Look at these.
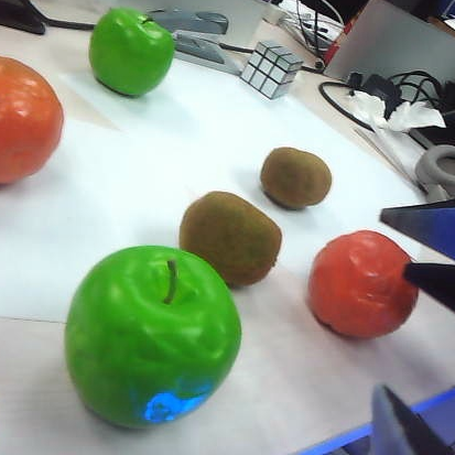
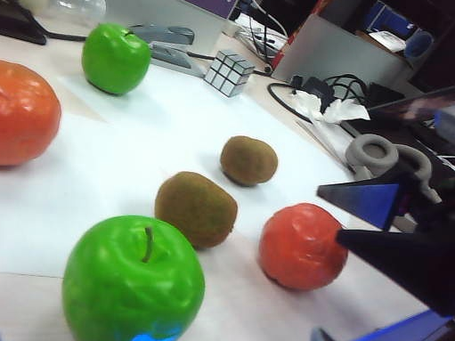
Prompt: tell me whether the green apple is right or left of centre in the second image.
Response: left

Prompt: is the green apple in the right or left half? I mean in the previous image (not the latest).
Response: left

